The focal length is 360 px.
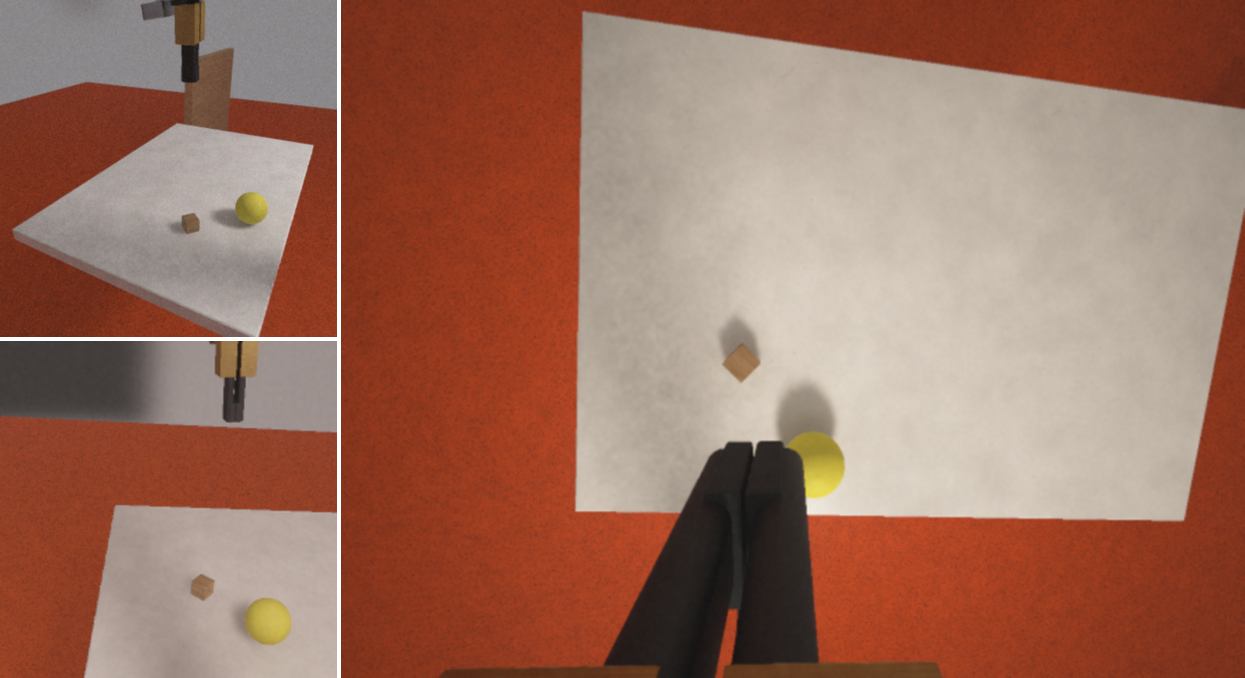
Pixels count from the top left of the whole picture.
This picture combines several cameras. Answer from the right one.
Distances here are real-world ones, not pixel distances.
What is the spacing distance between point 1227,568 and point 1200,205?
2.191 m

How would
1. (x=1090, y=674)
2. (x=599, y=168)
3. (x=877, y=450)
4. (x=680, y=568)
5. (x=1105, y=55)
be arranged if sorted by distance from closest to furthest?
(x=680, y=568), (x=599, y=168), (x=877, y=450), (x=1105, y=55), (x=1090, y=674)

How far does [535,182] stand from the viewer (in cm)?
115.9

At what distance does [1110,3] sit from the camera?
1268mm

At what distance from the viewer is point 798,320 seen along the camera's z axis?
1.291 ft

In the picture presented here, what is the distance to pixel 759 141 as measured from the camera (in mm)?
370

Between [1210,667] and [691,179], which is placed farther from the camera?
[1210,667]

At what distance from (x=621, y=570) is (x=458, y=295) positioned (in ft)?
3.657

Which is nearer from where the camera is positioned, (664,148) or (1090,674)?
(664,148)

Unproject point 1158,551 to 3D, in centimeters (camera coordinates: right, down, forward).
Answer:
(158.3, 91.8, 153.4)

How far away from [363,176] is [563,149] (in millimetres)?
609

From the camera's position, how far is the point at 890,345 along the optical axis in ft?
1.333

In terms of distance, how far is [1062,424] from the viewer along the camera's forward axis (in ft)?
1.434

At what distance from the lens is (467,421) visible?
1.217 m

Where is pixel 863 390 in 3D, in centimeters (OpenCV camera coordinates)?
(8.1, 5.9, 40.9)

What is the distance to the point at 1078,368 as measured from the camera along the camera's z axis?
16.96 inches

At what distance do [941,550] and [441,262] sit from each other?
208.2 centimetres
